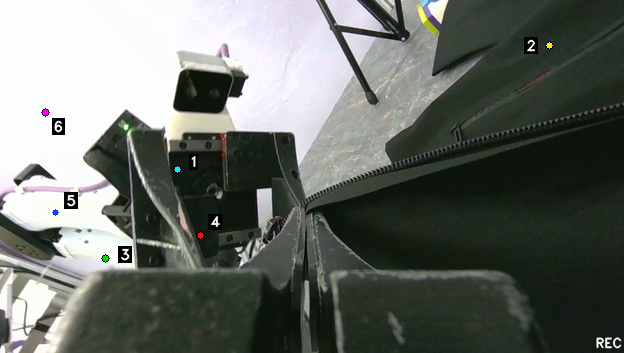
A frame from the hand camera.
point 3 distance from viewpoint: 46.8 cm
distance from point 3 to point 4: 32.2 cm
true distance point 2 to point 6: 85.4 cm
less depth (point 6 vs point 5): point 5
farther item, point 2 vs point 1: point 2
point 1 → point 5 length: 27.3 cm
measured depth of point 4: 24.3 cm
